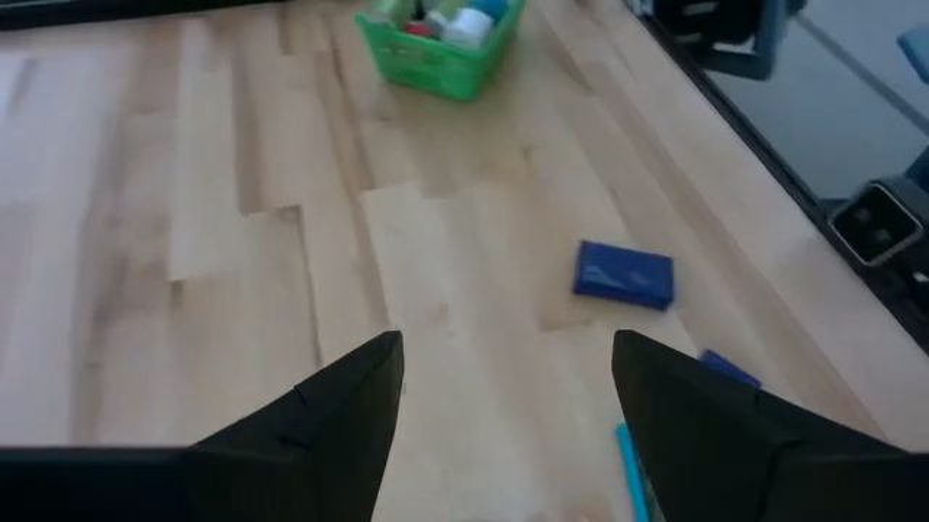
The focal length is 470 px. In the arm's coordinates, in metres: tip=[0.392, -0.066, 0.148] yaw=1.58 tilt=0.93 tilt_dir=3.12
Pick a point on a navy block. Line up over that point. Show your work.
Navy block: at (624, 273)
Where the gripper would land: (477, 473)
Offset right in the picture ≈ 0.094 m
Offset up in the picture ≈ 0.115 m
Picture right, in the arm's axes = (cos(yaw), sin(yaw)) = (cos(1.58), sin(1.58)) = (-0.009, 1.000)
Picture up, in the arm's axes = (-sin(yaw), cos(yaw)) = (-1.000, -0.009)
Move = offset right × picture right + offset up × picture up = 0.094 × (-0.009, 1.000) + 0.115 × (-1.000, -0.009) = (-0.116, 0.093) m
New position = tip + move = (0.392, -0.066) + (-0.116, 0.093) = (0.276, 0.027) m
Distance to move = √((-0.116)² + 0.093²) = 0.149 m
Lined up before the move (within 0.02 m)? 0.149 ≥ 0.02, so no
